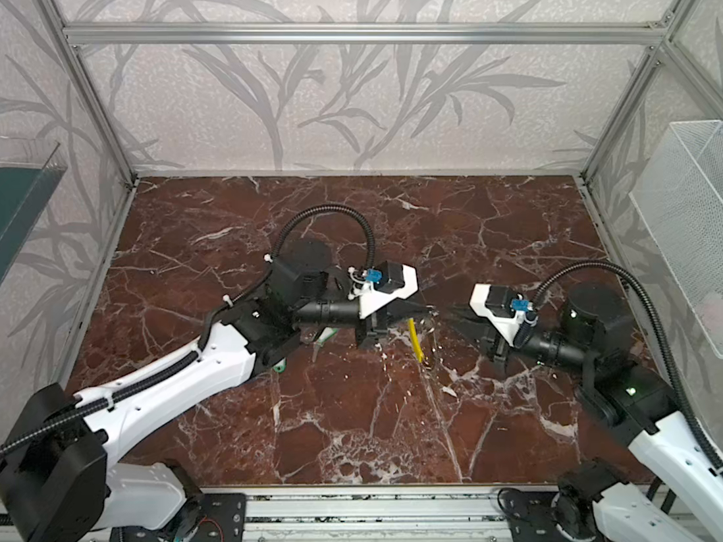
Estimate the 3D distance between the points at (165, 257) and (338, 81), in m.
0.55
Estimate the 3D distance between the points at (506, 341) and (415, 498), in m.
0.35
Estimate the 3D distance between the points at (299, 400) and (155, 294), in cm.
38.4
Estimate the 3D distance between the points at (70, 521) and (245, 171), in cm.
92.7
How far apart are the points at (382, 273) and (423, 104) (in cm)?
66.4
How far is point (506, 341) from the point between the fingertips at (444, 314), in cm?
10.2
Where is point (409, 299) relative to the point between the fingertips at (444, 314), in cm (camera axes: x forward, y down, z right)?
-10.4, -3.9, -6.5
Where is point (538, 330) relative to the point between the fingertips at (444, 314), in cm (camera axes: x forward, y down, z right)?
-7.6, 0.5, 10.5
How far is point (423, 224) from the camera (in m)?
1.14
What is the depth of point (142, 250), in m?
1.09
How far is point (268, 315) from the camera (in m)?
0.60
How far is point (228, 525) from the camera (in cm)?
74.3
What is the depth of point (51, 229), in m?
0.96
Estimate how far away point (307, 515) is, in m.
0.77
